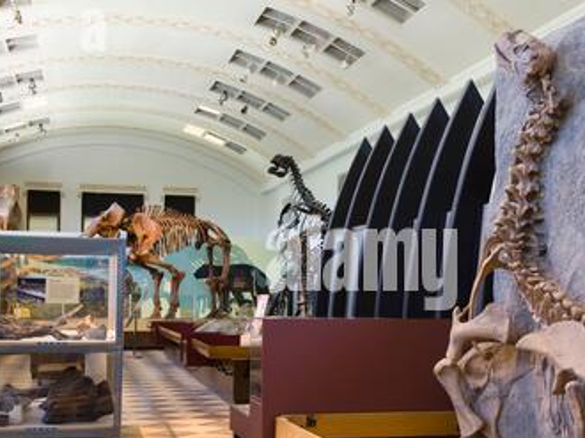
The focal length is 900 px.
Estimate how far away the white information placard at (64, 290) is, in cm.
676.2
